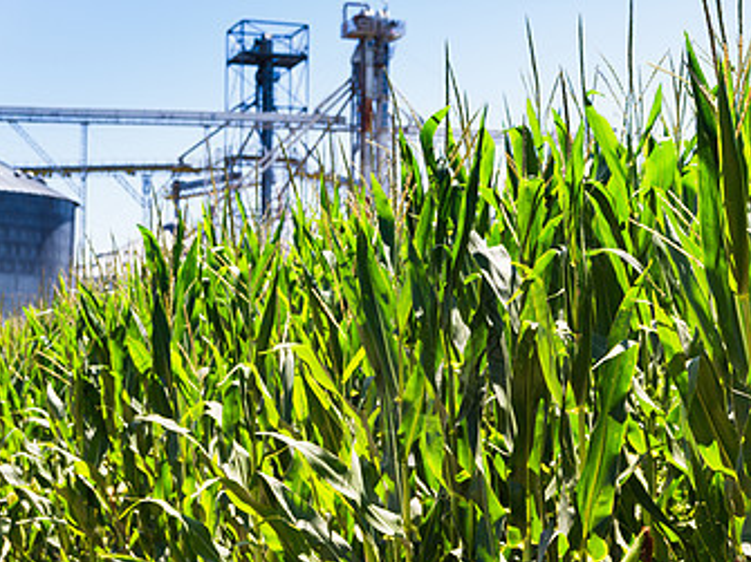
What is the true 3D distance from the green corn leaf @ 734,189 to the broad green leaf @ 606,439?
A: 0.7 m B: 1.1 m
A: 0.7 m
the camera and the green corn leaf @ 734,189 more than 2 m apart?
A: Yes B: No
A: Yes
What distance separates pixel 512,287 from the camera?
A: 4.5 m B: 6.6 m
A: 4.5 m
In this picture, how far from the camera is the broad green leaf @ 606,439?
A: 4.0 m B: 2.1 m
A: 4.0 m
How far does the camera sit from pixel 552,547?
A: 9.1 m B: 4.2 m C: 1.9 m D: 0.9 m
B: 4.2 m
